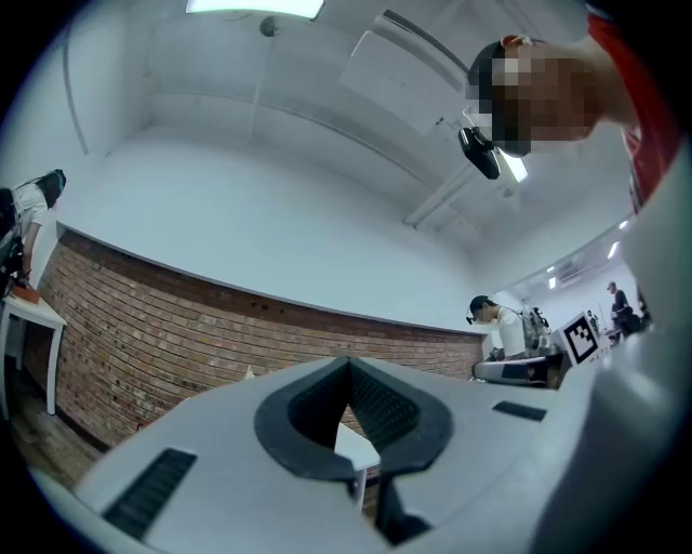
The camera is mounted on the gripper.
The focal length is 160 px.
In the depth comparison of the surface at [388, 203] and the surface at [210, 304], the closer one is the surface at [210, 304].
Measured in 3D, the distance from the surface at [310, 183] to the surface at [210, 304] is 149 cm.
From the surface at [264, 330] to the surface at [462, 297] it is 255 cm.
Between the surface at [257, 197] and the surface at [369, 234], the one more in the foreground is the surface at [257, 197].
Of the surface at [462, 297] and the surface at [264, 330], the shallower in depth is the surface at [264, 330].
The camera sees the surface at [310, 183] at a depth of 160 cm.
